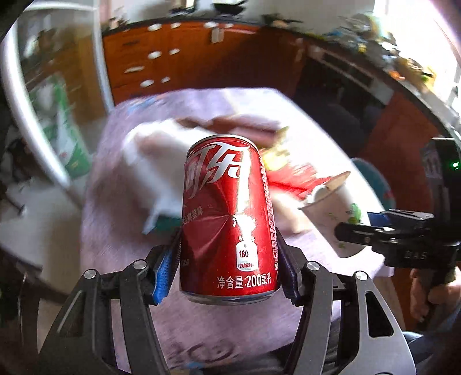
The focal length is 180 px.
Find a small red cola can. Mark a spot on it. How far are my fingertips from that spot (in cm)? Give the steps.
Where the fingertips would meet: pixel (225, 233), depth ≈ 13.1 cm
Small red cola can: pixel (229, 253), depth ≈ 8.0 cm
Forward = object depth − fingertip depth = 8.0 − 13.1 = -5.1 cm
Right of the fingertips ≈ 0.2 cm
Down from the fingertips ≈ -0.4 cm
Straight-line distance = √(forward² + right² + down²) = √((-5.1)² + 0.2² + (-0.4)²) = 5.1 cm
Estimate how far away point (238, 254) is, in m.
0.079
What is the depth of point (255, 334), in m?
0.165
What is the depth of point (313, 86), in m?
0.876
